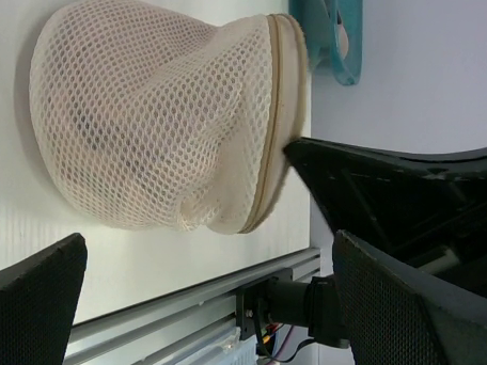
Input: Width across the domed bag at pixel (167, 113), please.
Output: Just about 16.3 centimetres.
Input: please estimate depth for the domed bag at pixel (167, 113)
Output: Around 23.9 centimetres.
